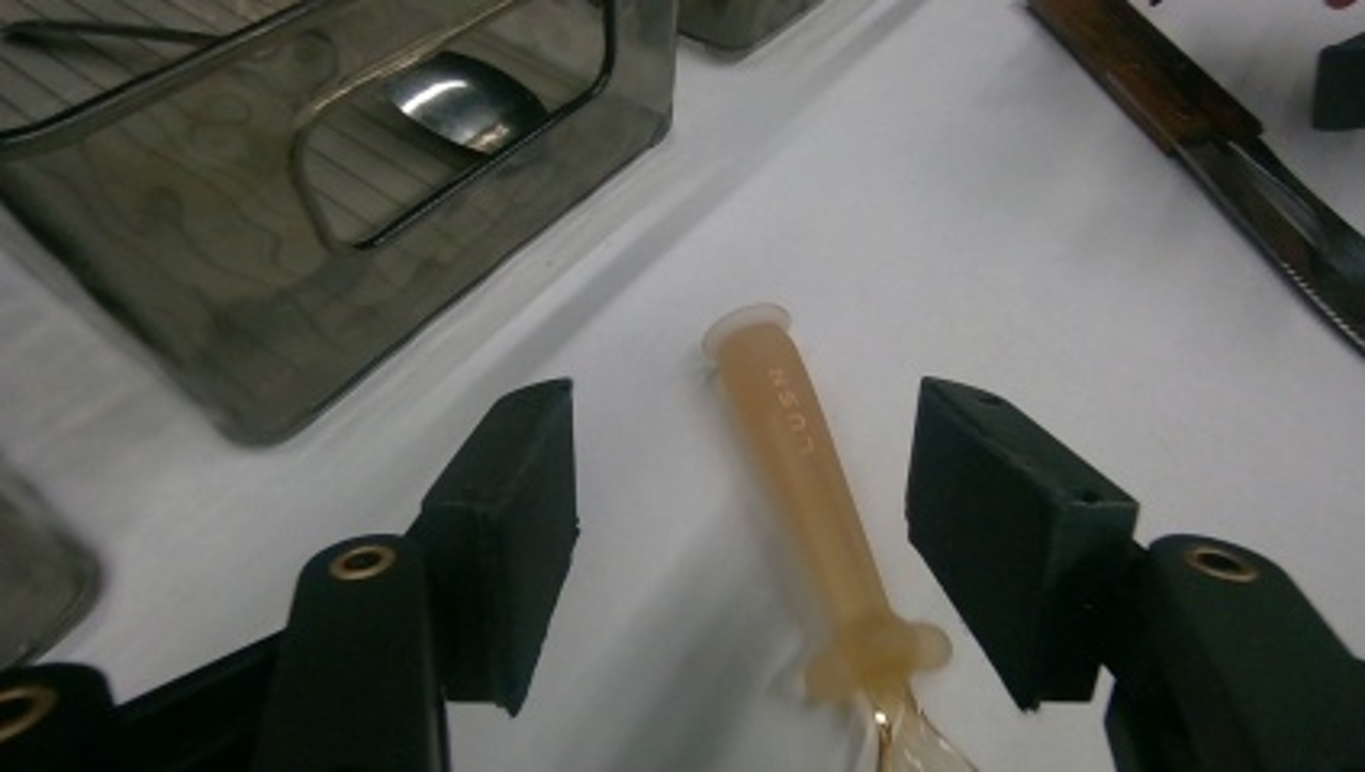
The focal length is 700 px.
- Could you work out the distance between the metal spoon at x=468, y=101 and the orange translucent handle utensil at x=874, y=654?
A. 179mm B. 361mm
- A. 179mm
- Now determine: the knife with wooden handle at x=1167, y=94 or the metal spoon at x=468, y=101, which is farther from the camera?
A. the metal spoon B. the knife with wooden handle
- B. the knife with wooden handle
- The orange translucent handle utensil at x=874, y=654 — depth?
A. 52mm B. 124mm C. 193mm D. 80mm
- B. 124mm
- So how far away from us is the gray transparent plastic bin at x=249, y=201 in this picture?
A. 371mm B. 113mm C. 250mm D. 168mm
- B. 113mm
